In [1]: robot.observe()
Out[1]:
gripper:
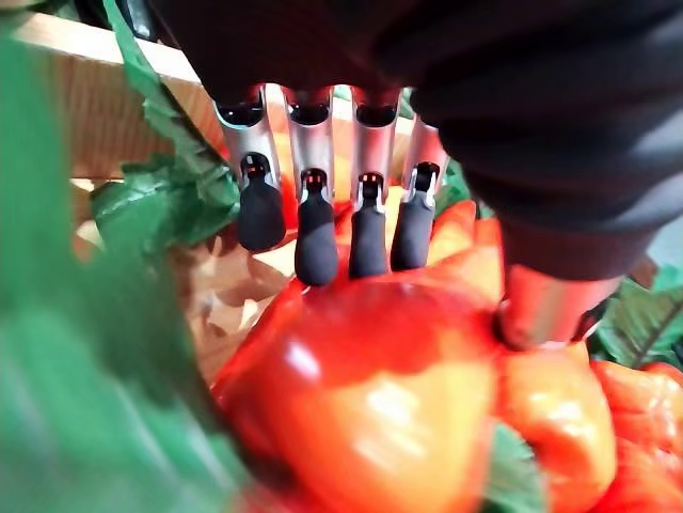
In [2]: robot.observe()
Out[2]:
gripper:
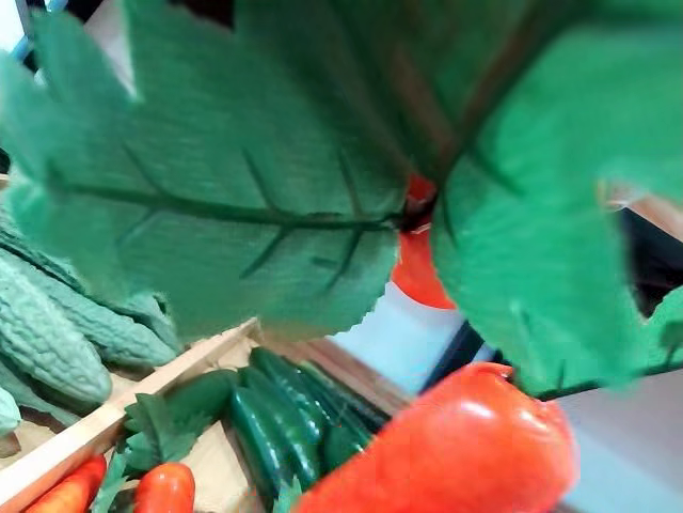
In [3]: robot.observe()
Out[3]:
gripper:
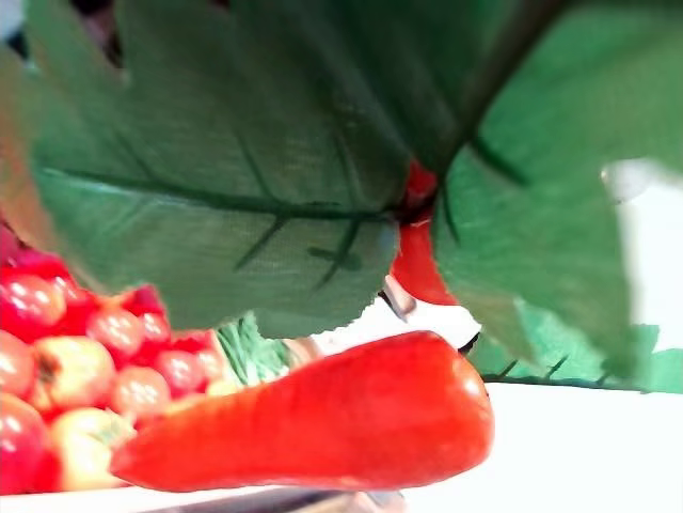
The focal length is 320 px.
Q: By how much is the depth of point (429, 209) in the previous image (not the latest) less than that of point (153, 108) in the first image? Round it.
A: 6 cm
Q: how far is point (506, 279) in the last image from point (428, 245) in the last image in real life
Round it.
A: Approx. 2 cm
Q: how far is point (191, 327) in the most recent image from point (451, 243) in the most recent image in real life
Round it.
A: Approx. 8 cm
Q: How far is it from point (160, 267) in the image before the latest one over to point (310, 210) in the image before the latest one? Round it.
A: Approx. 4 cm
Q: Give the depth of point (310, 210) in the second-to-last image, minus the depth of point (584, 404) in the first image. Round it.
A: -2 cm
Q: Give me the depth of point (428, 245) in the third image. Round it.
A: Approx. 9 cm
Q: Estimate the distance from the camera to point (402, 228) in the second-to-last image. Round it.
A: Approx. 7 cm
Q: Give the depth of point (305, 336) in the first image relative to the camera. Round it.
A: Approx. 6 cm
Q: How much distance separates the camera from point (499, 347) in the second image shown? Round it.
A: Approx. 8 cm
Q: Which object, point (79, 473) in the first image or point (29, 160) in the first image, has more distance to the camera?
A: Point (29, 160) in the first image
